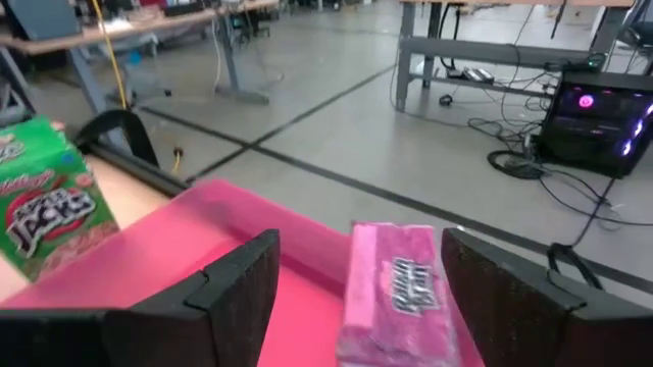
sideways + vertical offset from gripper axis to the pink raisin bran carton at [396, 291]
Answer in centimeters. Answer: right 1.6 centimeters, down 2.8 centimeters
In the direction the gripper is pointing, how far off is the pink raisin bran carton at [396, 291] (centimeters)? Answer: 1.0 centimeters
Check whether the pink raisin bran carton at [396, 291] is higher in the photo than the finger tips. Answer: no
